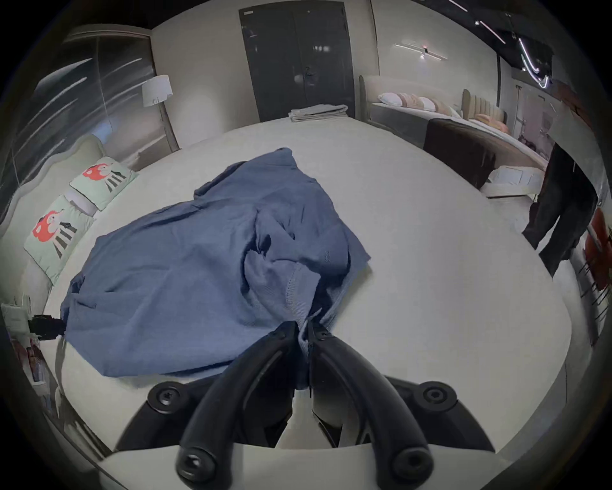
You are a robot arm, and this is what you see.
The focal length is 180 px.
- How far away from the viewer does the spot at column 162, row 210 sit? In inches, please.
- 12 inches
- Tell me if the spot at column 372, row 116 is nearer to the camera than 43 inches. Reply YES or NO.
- NO
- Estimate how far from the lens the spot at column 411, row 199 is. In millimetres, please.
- 234 millimetres
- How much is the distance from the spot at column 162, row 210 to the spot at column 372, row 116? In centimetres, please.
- 273 centimetres
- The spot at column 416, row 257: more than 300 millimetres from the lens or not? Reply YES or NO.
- NO
